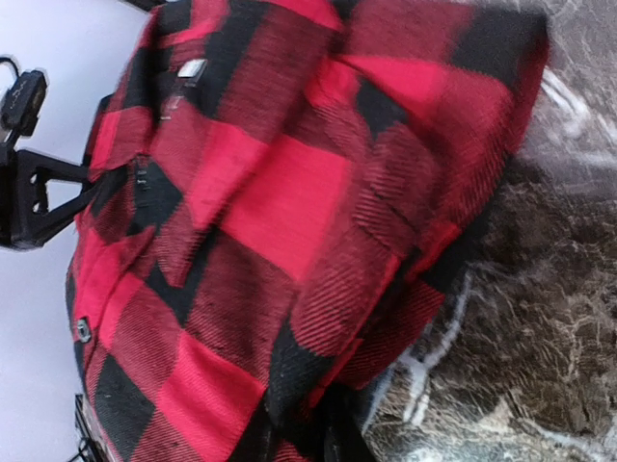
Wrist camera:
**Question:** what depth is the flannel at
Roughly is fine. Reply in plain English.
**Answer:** It's roughly 9 centimeters from the lens.

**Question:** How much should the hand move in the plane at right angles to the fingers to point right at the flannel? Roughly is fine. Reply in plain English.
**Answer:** 0 centimeters left and 5 centimeters up to line up with the flannel.

